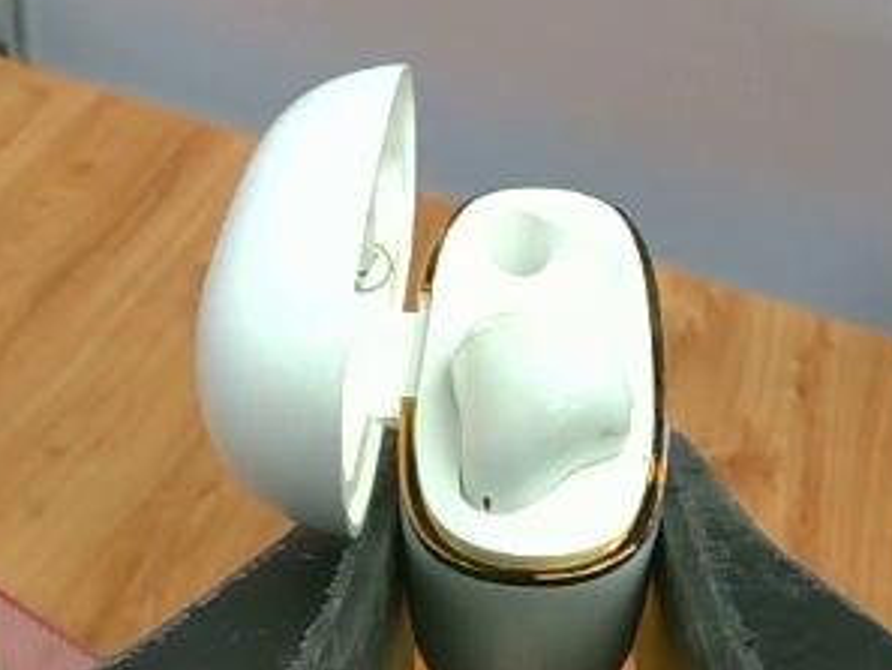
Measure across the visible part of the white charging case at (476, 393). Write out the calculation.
True size ≈ 4.8 cm
Edges: (249, 163), (648, 567)
Size in pixels = √((648 − 249)² + (567 − 163)²) = 568 px
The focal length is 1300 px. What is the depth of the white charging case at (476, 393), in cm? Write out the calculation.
Depth = focal length × true size ÷ size in pixels = 1300 × 4.8 ÷ 568 = 11.0 cm
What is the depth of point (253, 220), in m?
0.106
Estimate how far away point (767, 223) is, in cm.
88.4
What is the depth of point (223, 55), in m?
0.914
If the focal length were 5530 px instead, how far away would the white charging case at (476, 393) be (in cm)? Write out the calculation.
Depth = focal length × true size ÷ size in pixels = 5530 × 4.8 ÷ 568 = 46.7 cm
